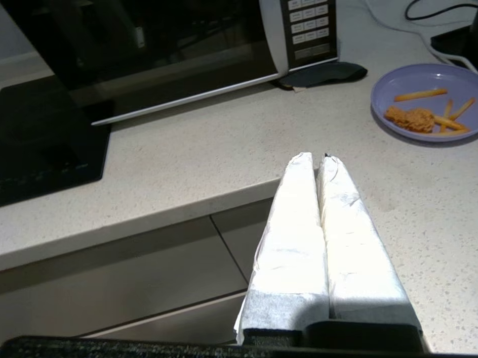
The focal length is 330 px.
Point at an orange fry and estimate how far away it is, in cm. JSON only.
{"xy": [424, 94], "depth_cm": 55.3}
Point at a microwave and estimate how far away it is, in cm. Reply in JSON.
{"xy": [142, 56], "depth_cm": 53.4}
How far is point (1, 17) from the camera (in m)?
0.770
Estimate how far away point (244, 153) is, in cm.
55.4
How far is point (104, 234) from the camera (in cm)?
51.2
